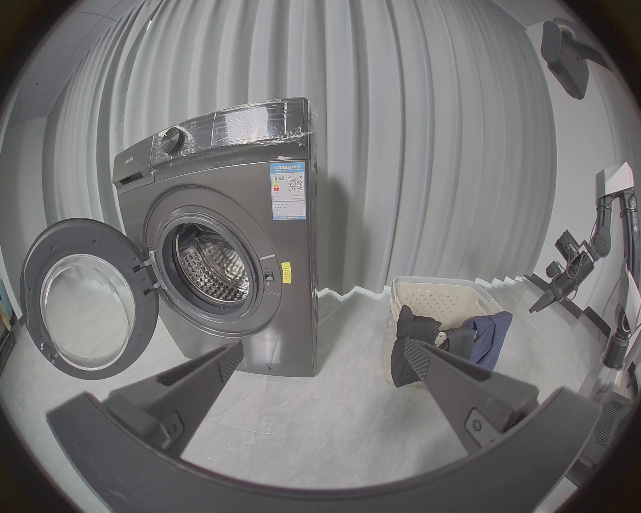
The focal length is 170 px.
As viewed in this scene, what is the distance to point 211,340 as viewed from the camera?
509 mm

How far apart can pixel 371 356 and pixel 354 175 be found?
2.805 ft

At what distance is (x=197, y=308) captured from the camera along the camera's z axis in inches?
18.22

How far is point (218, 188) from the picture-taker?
0.316 m

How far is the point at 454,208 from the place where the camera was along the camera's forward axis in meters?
0.923

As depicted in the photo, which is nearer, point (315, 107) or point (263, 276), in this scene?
point (263, 276)

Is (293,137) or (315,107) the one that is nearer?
(293,137)

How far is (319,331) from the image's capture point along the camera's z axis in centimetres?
82.9

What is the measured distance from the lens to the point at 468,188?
2.729 feet

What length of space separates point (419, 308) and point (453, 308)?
0.162 metres

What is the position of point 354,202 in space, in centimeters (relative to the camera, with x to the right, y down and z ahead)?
(17.6, -27.5, 86.9)

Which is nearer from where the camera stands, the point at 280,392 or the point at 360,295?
the point at 280,392

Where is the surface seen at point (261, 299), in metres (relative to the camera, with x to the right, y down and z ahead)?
(-0.153, 0.114, 0.432)

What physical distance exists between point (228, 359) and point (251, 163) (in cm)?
32.8

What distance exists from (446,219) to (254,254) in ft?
3.478

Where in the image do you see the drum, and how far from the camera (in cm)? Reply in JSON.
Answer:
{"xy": [213, 263], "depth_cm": 69.2}

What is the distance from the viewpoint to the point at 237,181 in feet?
1.020

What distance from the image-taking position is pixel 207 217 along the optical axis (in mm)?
347
